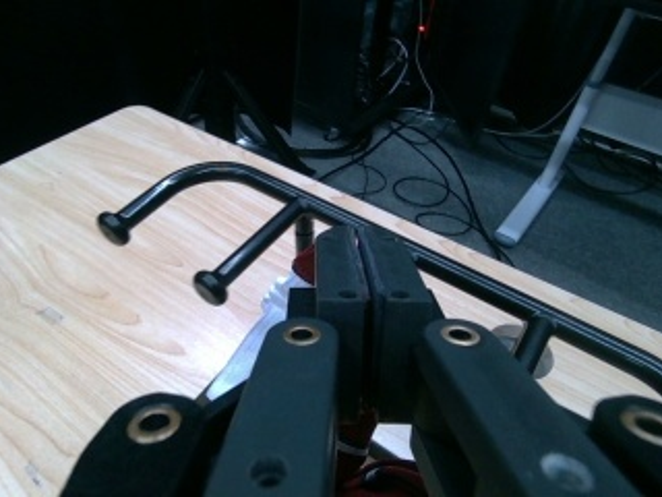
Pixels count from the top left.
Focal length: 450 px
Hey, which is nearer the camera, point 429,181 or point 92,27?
point 92,27
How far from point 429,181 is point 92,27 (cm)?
~110.0 cm
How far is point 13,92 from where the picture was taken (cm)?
~101.2 cm
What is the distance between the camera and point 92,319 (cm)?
~34.9 cm
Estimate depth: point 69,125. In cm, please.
~117.7 cm
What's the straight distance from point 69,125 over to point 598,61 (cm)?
~145.3 cm
